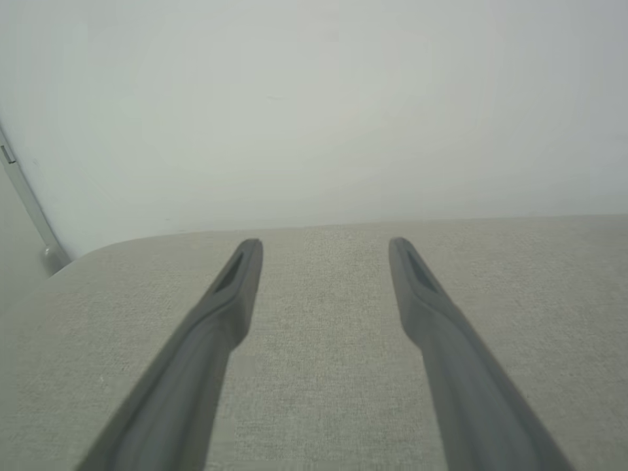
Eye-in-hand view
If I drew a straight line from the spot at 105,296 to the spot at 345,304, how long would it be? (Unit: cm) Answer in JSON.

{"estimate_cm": 26.7}

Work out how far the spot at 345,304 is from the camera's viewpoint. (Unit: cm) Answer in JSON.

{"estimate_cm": 30.7}

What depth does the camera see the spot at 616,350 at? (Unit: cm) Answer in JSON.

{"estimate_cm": 22.4}

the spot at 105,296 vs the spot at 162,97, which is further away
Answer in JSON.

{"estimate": "spot at 162,97"}

